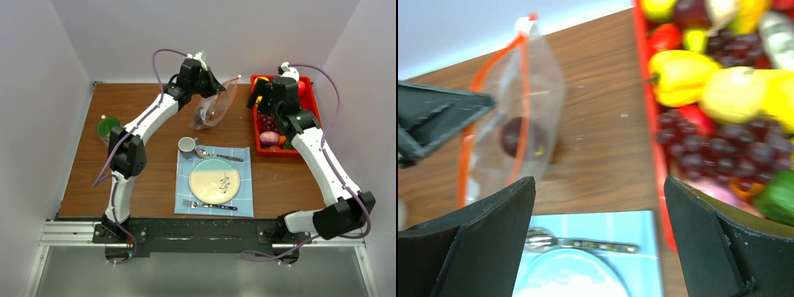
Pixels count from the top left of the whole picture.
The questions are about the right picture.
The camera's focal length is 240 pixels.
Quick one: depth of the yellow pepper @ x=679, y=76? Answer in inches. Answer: approx. 12.4 inches
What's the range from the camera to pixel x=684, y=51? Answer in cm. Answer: approx. 34.3 centimeters
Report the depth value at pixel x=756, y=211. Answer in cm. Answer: approx. 34.7 centimeters
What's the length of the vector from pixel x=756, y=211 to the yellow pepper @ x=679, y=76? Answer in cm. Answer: approx. 22.3 centimeters
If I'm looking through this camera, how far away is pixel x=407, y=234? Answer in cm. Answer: approx. 6.0 centimeters
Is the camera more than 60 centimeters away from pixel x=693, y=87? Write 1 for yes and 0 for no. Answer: 0
